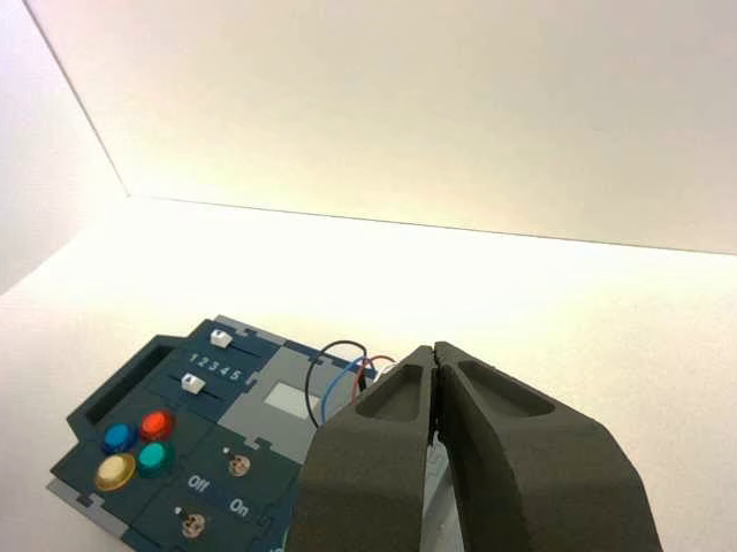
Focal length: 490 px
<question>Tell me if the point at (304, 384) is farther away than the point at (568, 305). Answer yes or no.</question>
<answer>no</answer>
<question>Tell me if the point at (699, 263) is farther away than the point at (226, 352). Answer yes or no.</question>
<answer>yes</answer>
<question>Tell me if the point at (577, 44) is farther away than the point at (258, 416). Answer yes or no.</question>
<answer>yes</answer>
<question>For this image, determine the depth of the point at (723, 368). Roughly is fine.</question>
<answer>501 mm</answer>
